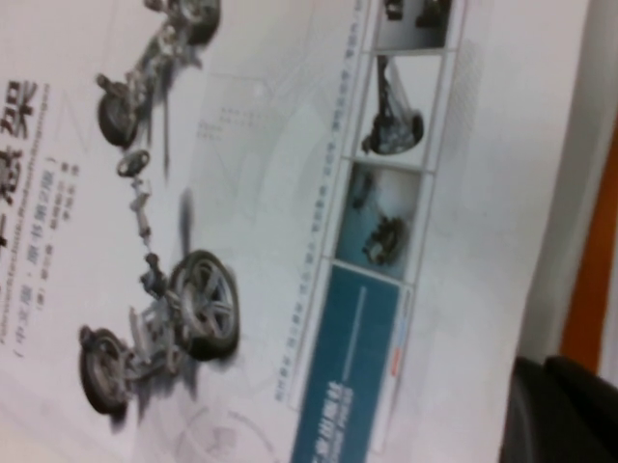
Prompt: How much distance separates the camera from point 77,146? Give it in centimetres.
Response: About 21.5 cm

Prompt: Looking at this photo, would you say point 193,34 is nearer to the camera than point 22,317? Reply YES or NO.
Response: YES

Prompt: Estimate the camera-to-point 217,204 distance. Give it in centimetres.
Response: About 17.3 cm

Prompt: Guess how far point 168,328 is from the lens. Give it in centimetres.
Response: About 18.4 cm

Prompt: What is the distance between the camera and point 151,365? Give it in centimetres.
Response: About 18.8 cm

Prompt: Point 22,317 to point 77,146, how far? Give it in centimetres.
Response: About 7.2 cm

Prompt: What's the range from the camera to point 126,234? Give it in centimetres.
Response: About 19.8 cm

